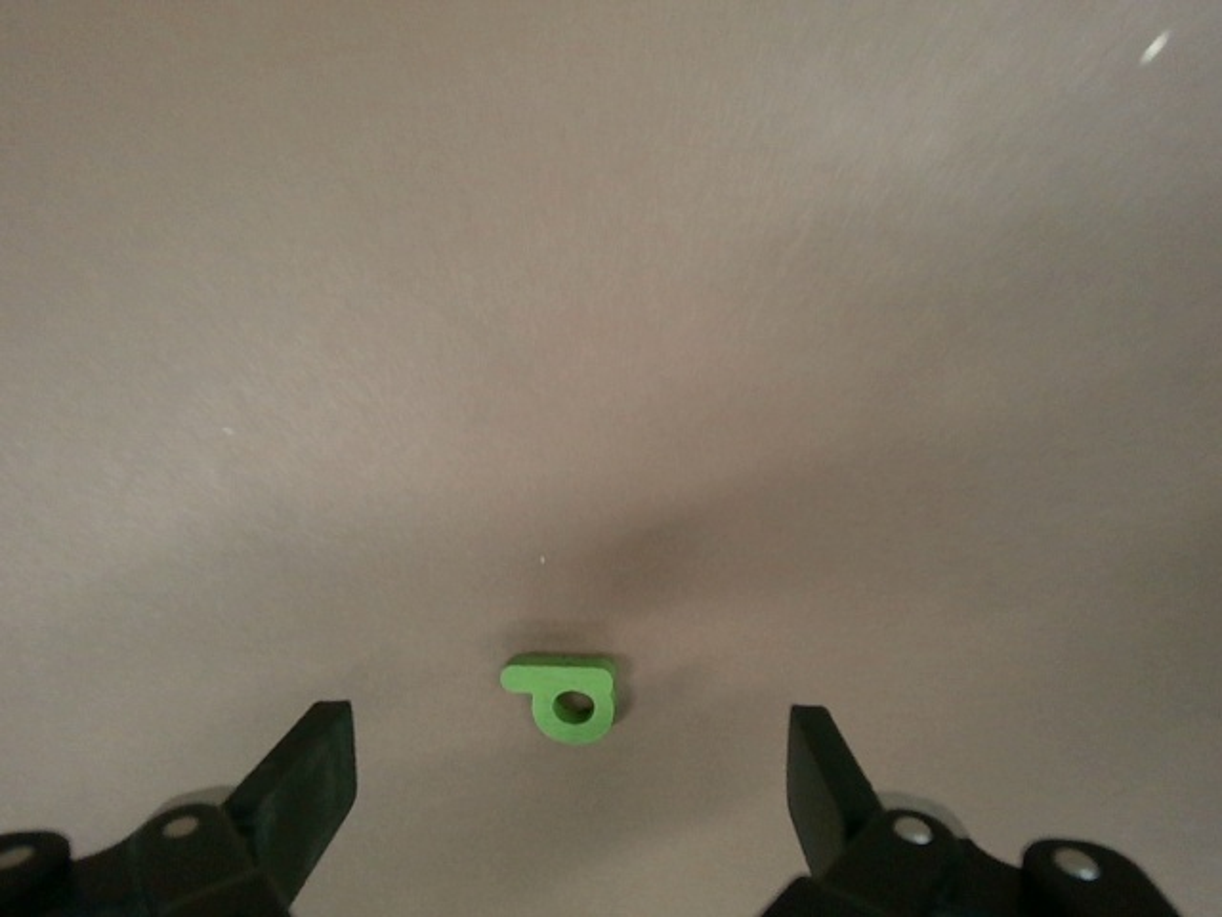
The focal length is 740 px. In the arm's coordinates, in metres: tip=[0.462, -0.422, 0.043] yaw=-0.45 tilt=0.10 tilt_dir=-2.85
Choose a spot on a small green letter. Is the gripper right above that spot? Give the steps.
Small green letter: at (566, 696)
Spot straight below the gripper: (591, 664)
Gap right in the image ≈ -0.009 m
Gap up in the image ≈ -0.013 m
Image right, in the arm's axes = (cos(yaw), sin(yaw)) = (cos(-0.45), sin(-0.45)) = (0.900, -0.435)
Image up, in the arm's axes = (-sin(yaw), cos(yaw)) = (0.435, 0.900)
Move = gap right × image right + gap up × image up = -0.009 × (0.900, -0.435) + (-0.013) × (0.435, 0.900) = (-0.014, -0.008) m
New position = tip + move = (0.462, -0.422) + (-0.014, -0.008) = (0.448, -0.430) m
Distance to move = √((-0.014)² + (-0.008)²) = 0.016 m
Lined up (within 0.02 m)? 0.016 < 0.02, so yes
